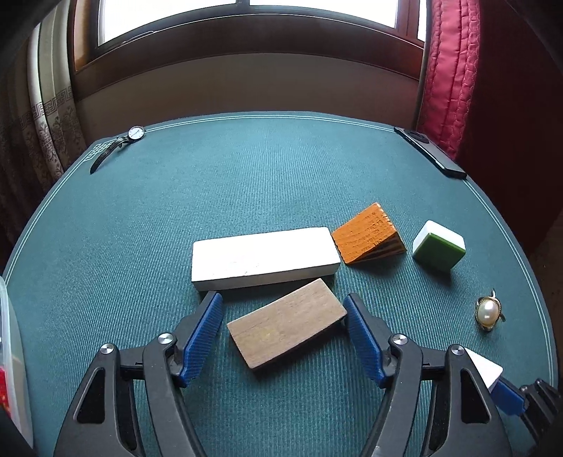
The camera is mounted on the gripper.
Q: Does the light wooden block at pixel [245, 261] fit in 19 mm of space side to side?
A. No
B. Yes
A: A
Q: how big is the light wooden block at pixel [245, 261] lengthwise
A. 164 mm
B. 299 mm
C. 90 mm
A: C
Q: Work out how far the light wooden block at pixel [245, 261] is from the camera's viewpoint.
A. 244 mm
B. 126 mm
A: B
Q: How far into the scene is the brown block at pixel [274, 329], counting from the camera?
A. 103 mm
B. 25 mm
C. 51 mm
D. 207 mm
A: A
